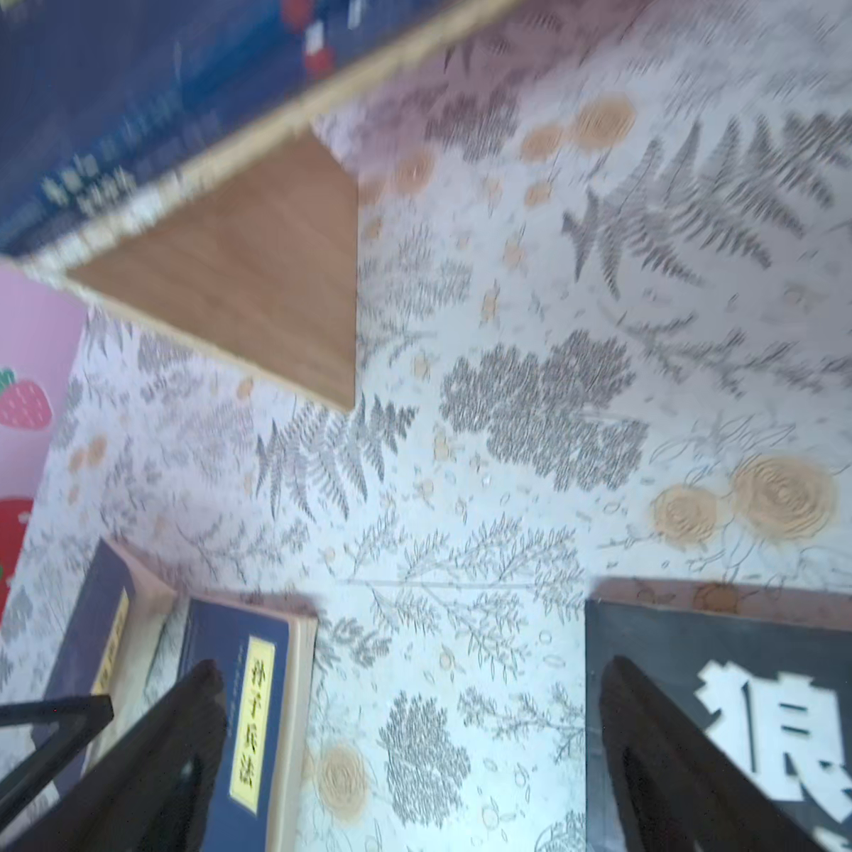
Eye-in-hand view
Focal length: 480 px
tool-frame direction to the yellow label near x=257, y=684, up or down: Down.
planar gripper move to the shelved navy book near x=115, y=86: 8.5 cm left, then 10.6 cm up.
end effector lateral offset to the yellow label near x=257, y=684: 10.8 cm left.
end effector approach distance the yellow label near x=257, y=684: 15.3 cm.
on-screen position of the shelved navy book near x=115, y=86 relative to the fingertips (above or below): Above.
